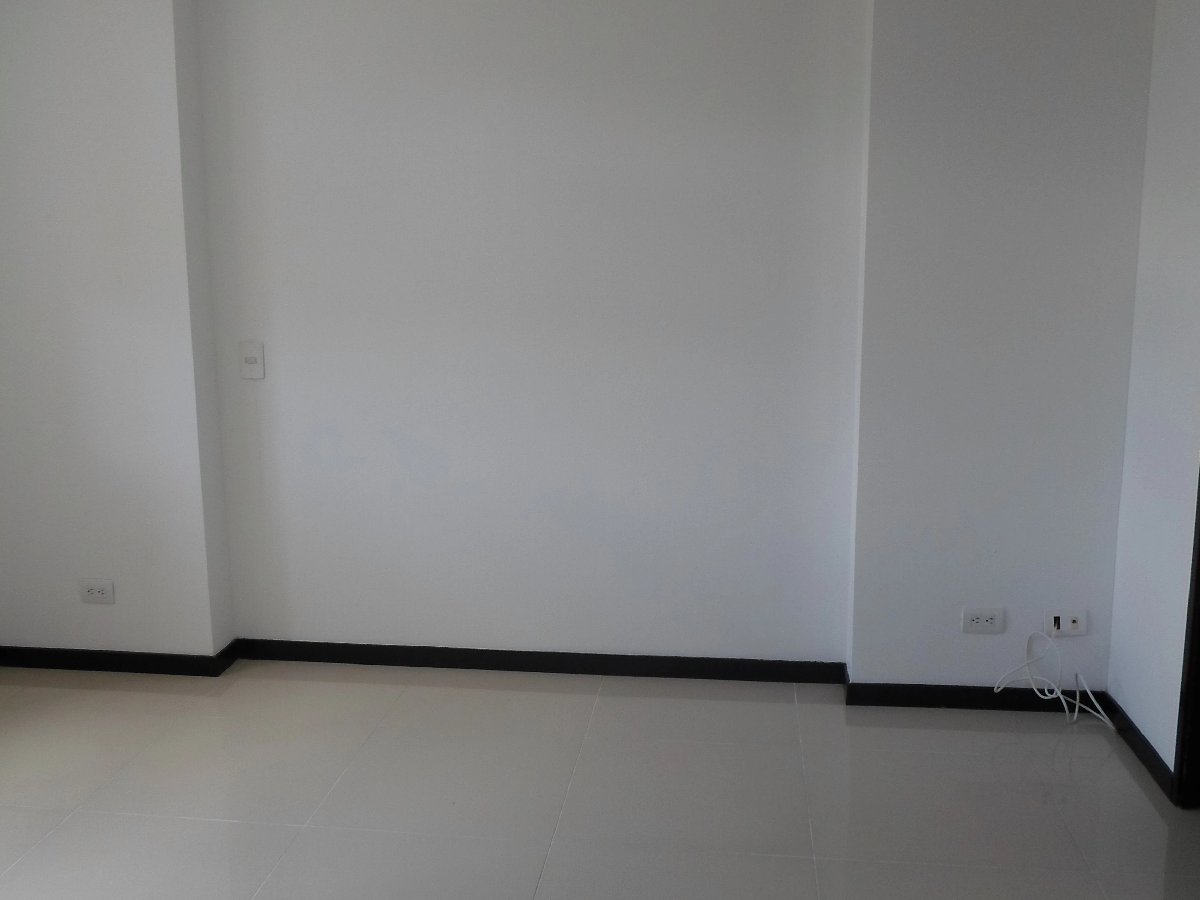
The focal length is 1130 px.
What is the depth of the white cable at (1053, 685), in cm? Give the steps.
Edge pixels: (996, 681), (1113, 725)
Real size ≈ 36.2 cm
Size in pixels = sqrt((1113 - 996)^2 + (725 - 681)^2) = 125 px
Depth = focal length * real size / size in pixels = 1130 * 36.2 / 125 = 327.2 cm
